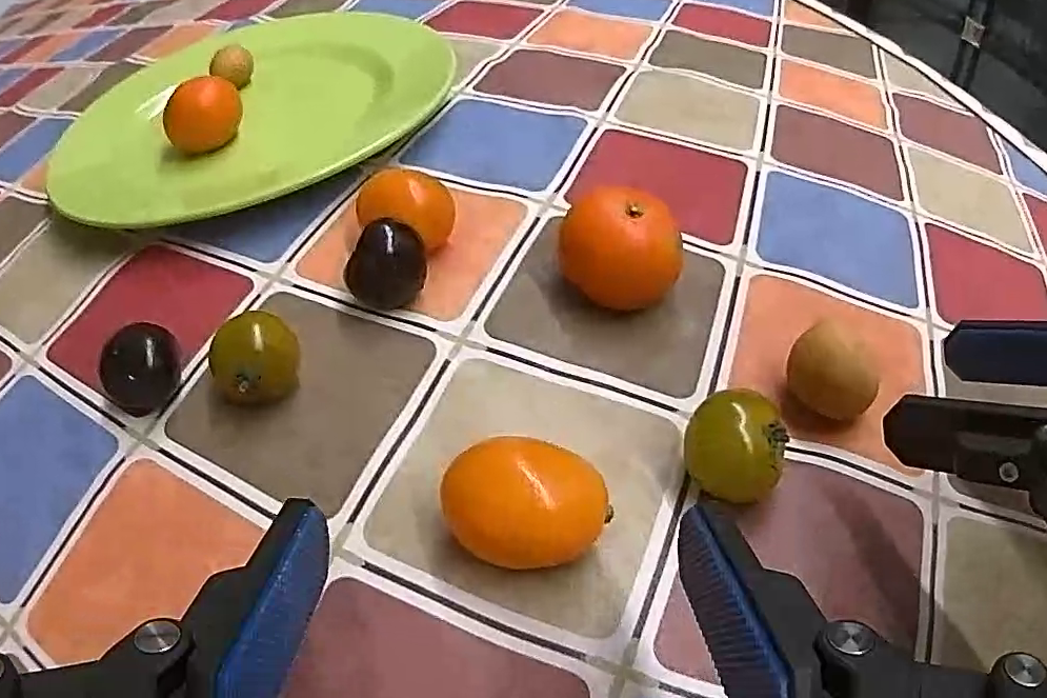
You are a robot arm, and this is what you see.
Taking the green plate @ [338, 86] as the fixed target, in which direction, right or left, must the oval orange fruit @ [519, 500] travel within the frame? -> left
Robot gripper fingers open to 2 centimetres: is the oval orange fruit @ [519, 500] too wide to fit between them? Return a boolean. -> true
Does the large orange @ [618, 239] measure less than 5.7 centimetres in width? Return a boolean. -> true
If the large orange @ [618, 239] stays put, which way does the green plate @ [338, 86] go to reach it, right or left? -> right
